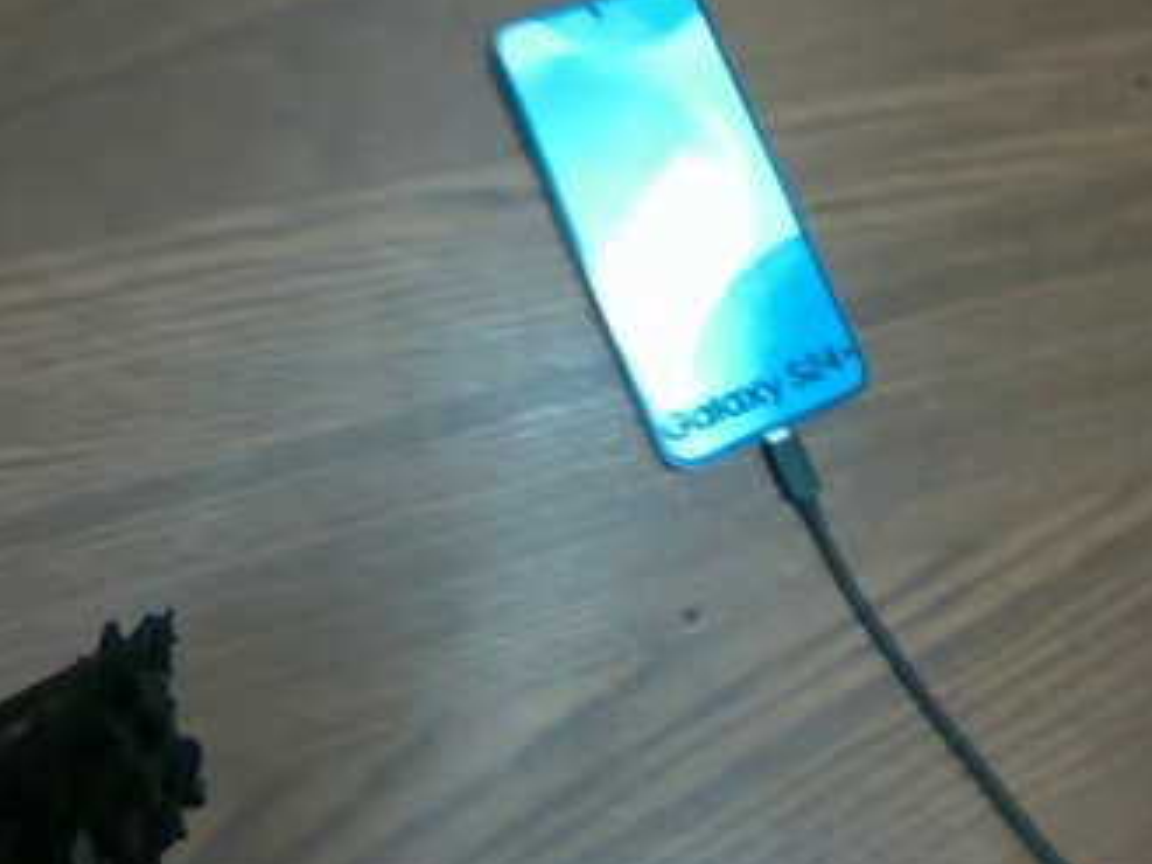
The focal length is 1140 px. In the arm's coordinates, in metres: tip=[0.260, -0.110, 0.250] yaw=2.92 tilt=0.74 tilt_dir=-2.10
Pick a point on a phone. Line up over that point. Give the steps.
Phone: pixel (670, 201)
Where the gripper would land: (484, 629)
Gap right in the image ≈ 0.052 m
Gap up in the image ≈ 0.138 m
Image right, in the arm's axes = (cos(yaw), sin(yaw)) = (cos(2.92), sin(2.92)) = (-0.976, 0.220)
Image up, in the arm's axes = (-sin(yaw), cos(yaw)) = (-0.220, -0.976)
Move = gap right · image right + gap up · image up = 0.052 · (-0.976, 0.220) + 0.138 · (-0.220, -0.976) = (-0.081, -0.123) m
Goal = tip + move = (0.260, -0.110) + (-0.081, -0.123) = (0.179, -0.233) m
Length of the move = √((-0.081)² + (-0.123)²) = 0.147 m
Lined up to begin with (within 0.02 m)? 0.147 ≥ 0.02, so no
